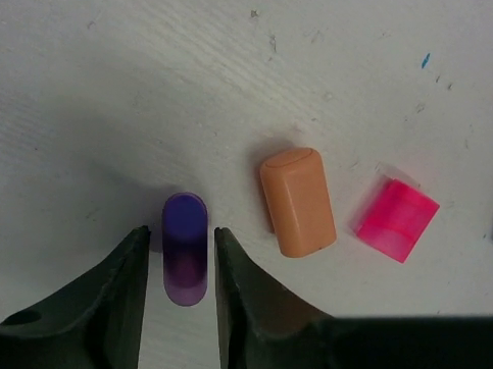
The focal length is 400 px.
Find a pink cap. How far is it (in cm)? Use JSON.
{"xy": [398, 219], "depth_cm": 16.6}
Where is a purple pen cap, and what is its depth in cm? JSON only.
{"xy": [185, 248], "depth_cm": 13.3}
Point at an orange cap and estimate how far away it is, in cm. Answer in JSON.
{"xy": [298, 202], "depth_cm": 14.5}
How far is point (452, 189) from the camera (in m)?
0.186
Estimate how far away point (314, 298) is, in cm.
18.3
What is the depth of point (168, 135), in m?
0.143
